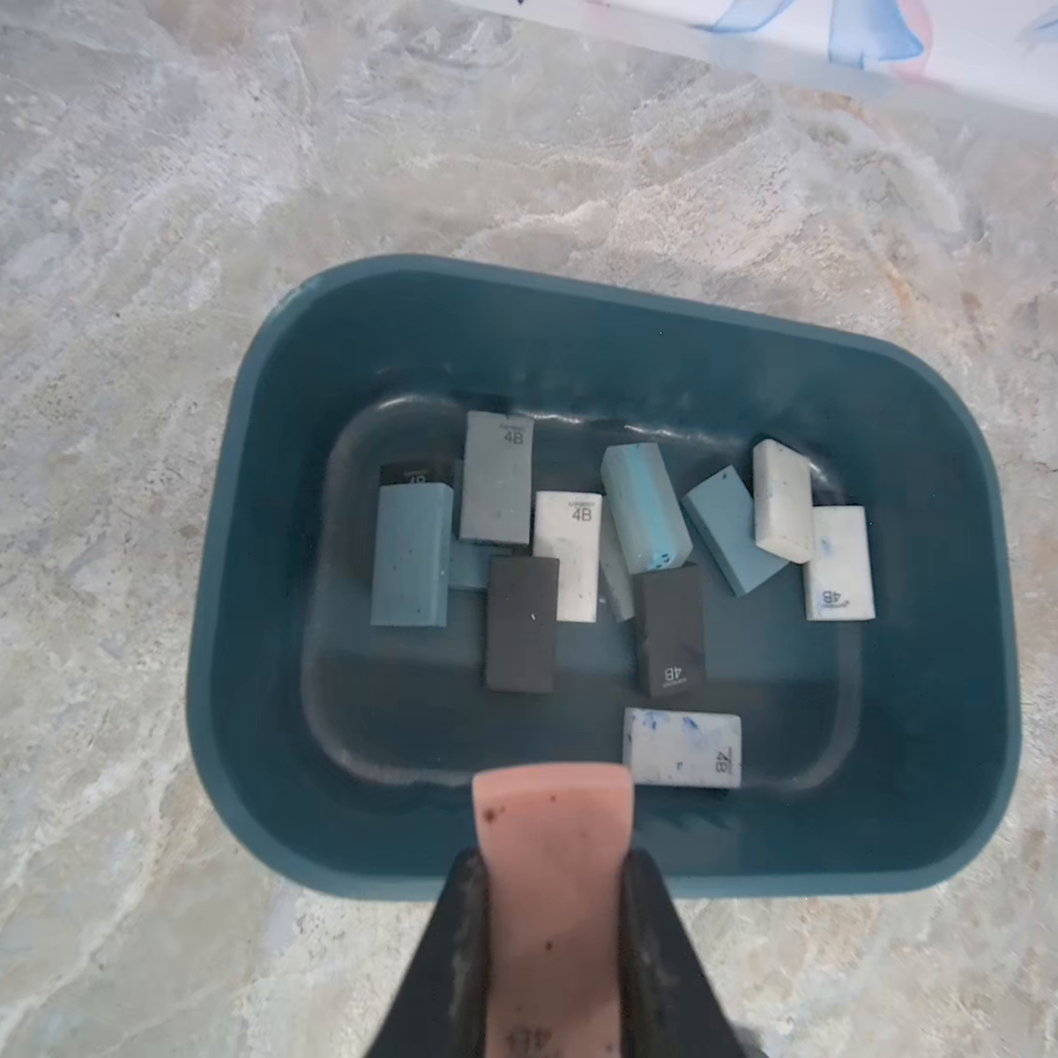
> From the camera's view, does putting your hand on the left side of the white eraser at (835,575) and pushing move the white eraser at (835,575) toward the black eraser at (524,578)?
no
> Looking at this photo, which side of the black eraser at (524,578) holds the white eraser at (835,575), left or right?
right
